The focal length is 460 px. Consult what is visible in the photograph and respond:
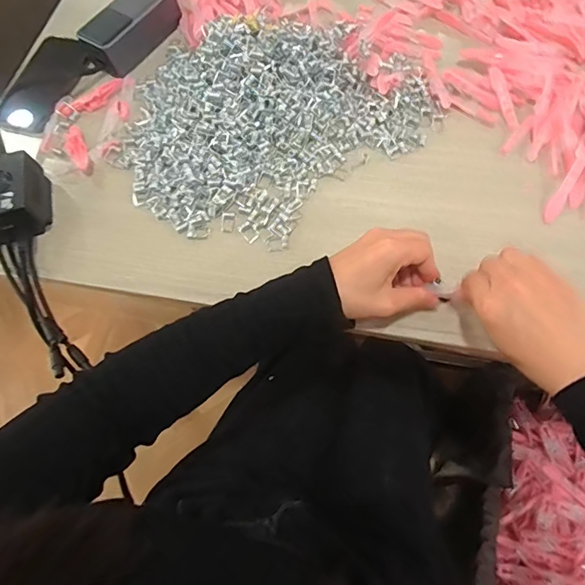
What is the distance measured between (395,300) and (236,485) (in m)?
0.292

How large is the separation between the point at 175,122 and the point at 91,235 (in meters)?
0.155

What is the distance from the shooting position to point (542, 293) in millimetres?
327

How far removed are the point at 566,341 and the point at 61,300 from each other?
4.038 ft

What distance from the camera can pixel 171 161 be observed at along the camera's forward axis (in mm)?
494

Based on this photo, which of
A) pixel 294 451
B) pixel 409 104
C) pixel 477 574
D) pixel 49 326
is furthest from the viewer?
pixel 477 574

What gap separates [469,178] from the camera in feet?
1.559

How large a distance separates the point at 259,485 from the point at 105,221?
338mm

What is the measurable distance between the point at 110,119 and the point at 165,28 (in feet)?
0.493

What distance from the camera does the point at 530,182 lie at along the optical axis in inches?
18.21

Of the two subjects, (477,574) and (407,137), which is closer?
(407,137)

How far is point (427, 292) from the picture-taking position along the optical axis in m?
0.404

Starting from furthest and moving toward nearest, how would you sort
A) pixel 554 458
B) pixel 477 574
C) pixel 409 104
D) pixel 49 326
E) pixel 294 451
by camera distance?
pixel 554 458 → pixel 477 574 → pixel 294 451 → pixel 409 104 → pixel 49 326

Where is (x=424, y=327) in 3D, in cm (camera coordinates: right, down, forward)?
(12.0, 3.1, 41.7)

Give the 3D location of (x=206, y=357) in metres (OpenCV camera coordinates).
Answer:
(-0.067, 0.049, 0.363)

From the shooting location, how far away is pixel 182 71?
1.726 feet

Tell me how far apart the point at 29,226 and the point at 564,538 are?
82.1 centimetres

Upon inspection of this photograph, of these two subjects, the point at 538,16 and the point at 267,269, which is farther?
the point at 538,16

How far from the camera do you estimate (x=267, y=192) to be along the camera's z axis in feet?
1.576

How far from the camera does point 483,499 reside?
683 mm

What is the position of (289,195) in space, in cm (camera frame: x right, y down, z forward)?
(-0.3, -10.3, 47.7)

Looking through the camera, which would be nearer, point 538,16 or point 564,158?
point 564,158

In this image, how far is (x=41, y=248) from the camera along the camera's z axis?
482mm
